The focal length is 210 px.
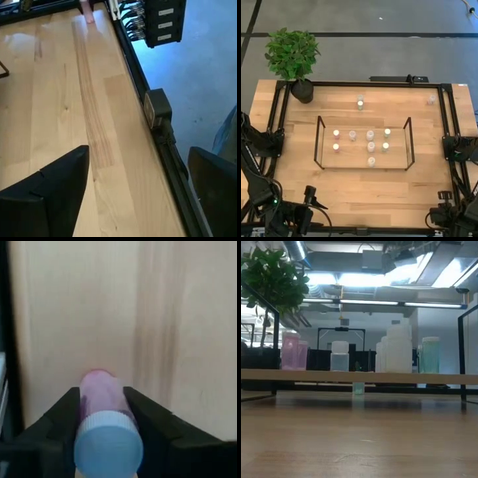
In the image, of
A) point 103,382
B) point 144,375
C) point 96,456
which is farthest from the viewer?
point 144,375

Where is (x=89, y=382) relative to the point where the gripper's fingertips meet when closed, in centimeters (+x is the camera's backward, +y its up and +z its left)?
(-0.5, 0.7, 0.8)

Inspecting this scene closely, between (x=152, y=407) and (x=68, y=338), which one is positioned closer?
(x=152, y=407)

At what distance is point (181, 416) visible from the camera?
142mm

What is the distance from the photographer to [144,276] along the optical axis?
0.119 metres

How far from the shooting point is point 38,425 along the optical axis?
0.063m

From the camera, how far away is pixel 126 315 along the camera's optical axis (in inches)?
4.85

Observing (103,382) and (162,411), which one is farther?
(103,382)

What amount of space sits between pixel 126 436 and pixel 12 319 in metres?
0.093

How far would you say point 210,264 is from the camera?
0.394ft

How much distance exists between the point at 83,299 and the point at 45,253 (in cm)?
3.2

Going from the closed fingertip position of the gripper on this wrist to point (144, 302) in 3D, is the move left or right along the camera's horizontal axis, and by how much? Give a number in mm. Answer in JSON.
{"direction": "right", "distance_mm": 21}

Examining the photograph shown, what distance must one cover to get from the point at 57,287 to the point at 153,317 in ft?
0.184

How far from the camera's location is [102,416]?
71mm

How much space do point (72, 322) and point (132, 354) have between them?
3.9 cm

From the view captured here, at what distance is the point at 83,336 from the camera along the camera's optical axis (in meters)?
0.124

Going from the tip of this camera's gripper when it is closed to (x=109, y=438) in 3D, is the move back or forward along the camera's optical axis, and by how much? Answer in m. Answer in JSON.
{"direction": "back", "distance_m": 0.040}

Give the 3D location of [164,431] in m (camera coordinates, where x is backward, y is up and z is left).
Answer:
(-0.069, -0.022, -0.014)

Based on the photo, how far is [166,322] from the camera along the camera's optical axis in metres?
0.126

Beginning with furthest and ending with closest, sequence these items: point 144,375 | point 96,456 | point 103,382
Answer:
1. point 144,375
2. point 103,382
3. point 96,456

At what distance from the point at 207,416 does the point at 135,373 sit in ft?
0.175

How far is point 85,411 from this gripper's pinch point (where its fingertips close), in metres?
0.031

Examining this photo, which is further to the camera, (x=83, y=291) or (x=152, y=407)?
(x=83, y=291)

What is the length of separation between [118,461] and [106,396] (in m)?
0.027

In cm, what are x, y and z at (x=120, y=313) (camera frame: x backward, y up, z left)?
(-12.2, 2.6, -0.1)

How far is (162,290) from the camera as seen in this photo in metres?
0.121

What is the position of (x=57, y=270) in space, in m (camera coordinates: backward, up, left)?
(-0.113, 0.048, 0.033)
